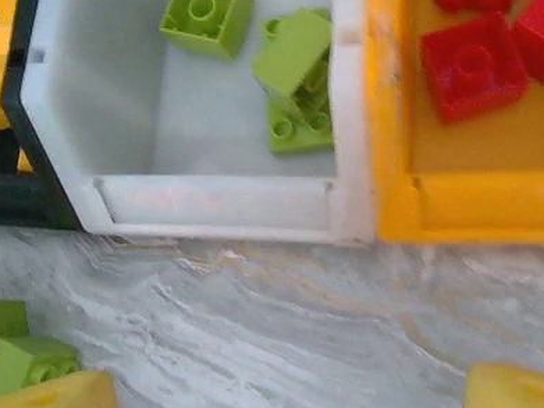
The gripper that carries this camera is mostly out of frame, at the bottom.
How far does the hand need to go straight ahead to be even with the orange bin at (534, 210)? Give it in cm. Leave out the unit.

8.5

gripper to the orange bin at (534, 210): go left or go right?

right

